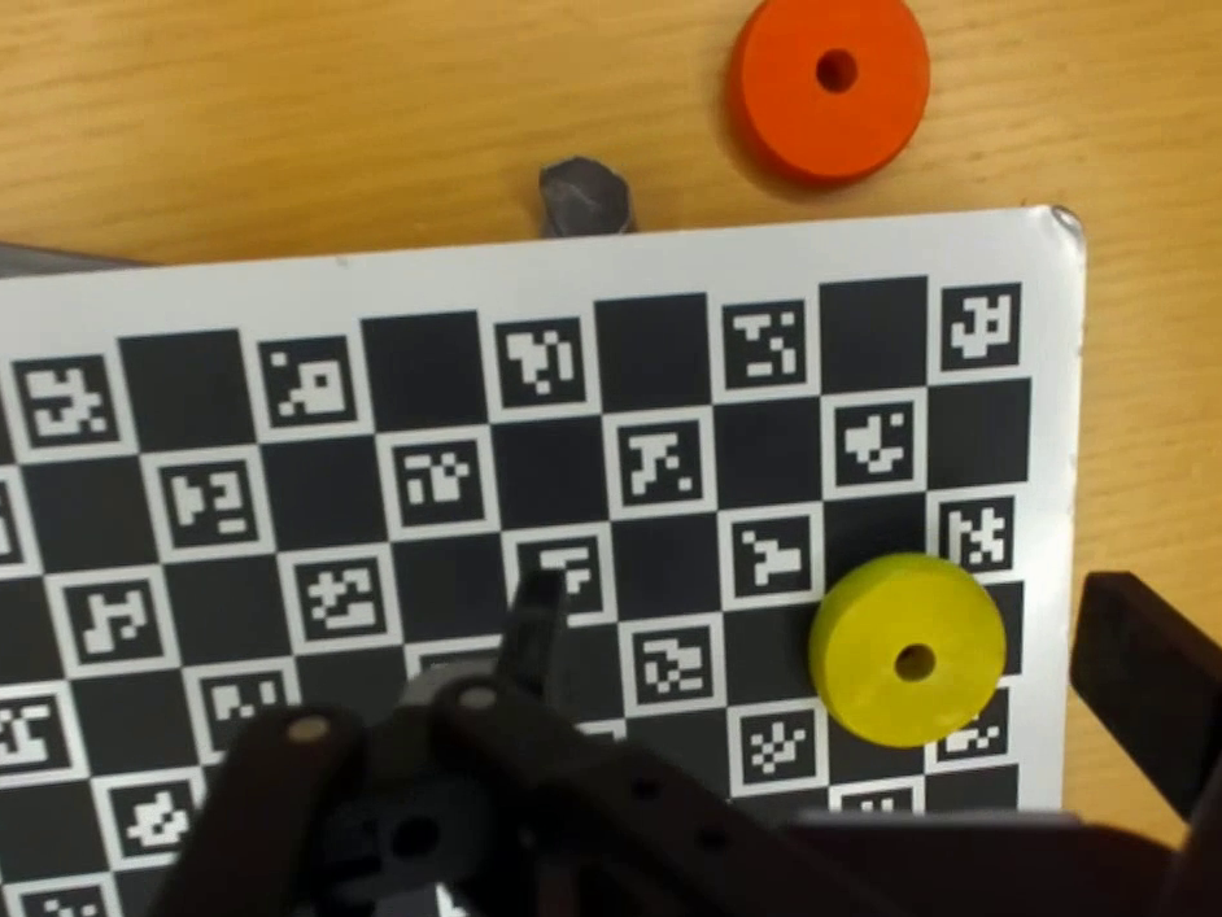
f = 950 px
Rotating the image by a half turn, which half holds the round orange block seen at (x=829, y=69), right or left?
left
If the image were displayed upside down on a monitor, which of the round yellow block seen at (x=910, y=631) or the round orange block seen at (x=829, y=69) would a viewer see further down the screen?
the round orange block
